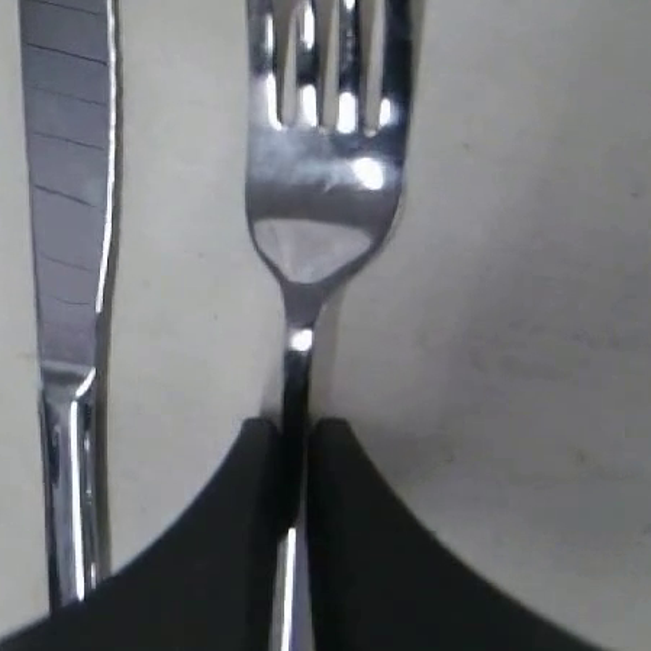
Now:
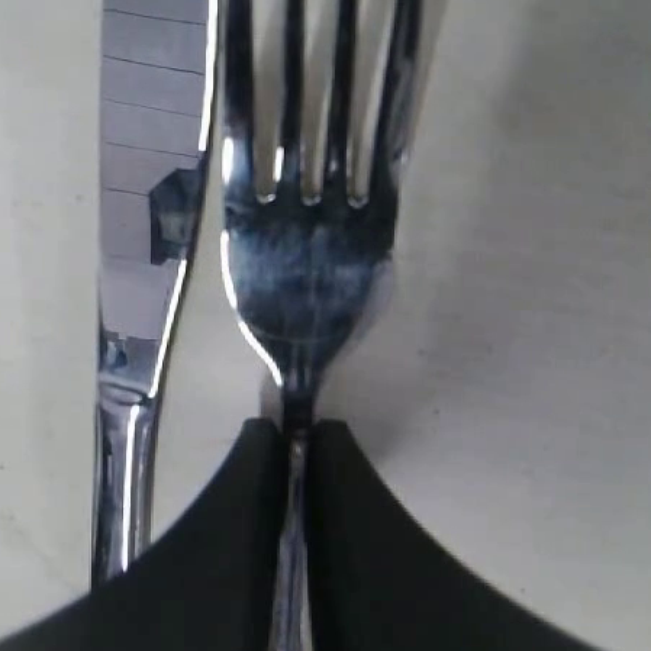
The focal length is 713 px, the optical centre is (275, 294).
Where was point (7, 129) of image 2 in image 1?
out of view
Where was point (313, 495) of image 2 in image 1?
on the gripper
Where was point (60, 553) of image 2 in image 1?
out of view
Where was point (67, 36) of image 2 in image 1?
out of view
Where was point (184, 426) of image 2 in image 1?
out of view
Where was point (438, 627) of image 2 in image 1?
on the gripper
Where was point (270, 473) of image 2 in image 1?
on the gripper
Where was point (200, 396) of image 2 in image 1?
out of view
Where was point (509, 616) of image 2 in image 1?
on the gripper
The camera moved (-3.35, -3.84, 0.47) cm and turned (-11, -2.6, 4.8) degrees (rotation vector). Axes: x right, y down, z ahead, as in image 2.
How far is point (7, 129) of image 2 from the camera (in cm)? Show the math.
Same point in image 1: out of view, so can't triangulate
Depth ≈ 11.6 cm
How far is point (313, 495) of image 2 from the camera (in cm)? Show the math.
Same point in image 1: it moves with the camera, so can't triangulate
Depth ≈ 9.7 cm
